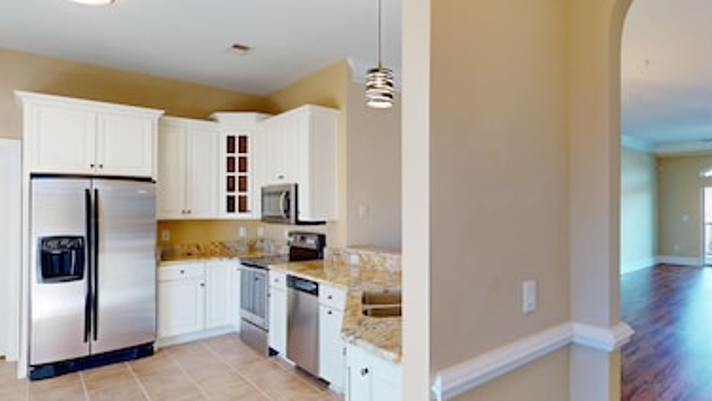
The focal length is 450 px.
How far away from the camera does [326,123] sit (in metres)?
4.55

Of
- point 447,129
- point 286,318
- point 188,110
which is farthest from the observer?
point 188,110

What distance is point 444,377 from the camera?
1.51 metres

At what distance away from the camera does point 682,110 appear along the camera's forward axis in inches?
226

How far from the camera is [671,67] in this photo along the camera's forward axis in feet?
13.1

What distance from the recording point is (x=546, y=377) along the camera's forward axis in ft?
6.16

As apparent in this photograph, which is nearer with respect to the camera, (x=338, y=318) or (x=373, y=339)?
(x=373, y=339)

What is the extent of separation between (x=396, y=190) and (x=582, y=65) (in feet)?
9.65

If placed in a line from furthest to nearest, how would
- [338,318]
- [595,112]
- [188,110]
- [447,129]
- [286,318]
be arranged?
[188,110] → [286,318] → [338,318] → [595,112] → [447,129]

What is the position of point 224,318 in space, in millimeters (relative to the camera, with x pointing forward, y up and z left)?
(5292, -1290, 1350)

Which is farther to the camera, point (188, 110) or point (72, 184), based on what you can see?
point (188, 110)

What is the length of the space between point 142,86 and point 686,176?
1042 cm

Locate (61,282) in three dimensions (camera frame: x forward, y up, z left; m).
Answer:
(4.40, -0.70, 2.42)

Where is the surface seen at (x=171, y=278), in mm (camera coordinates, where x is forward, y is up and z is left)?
(5019, -796, 1781)

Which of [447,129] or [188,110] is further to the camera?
[188,110]

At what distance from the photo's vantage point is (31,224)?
14.2 ft

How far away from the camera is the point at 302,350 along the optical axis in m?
3.92

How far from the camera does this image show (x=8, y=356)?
4.82 m

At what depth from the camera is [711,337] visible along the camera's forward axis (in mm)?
4236

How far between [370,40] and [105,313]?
3405 mm

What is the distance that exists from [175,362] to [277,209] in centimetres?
168

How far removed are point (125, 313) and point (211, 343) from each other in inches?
34.2

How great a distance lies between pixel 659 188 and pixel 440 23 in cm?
1057
